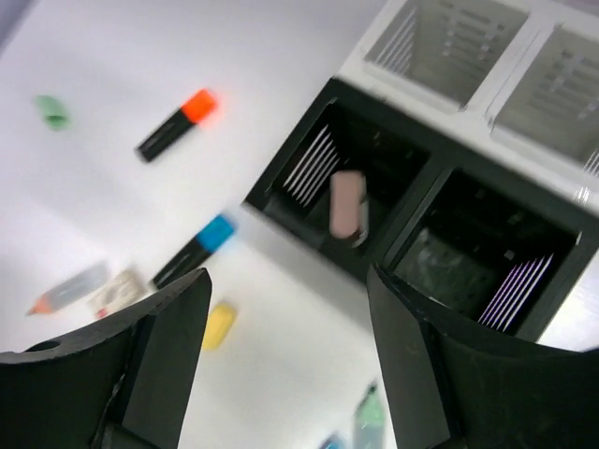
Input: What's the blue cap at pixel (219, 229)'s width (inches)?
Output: Roughly 0.9 in.
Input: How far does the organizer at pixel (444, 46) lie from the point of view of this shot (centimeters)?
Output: Looks like 29.4 cm.
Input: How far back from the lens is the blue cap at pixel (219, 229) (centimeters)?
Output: Close to 36.8 cm.
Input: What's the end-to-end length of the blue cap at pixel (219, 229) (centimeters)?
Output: It comes to about 3.7 cm.
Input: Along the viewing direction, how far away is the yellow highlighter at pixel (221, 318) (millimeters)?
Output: That's 351 mm.
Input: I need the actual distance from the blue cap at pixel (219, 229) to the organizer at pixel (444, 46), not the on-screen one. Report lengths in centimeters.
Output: Around 25.6 cm, point to point.
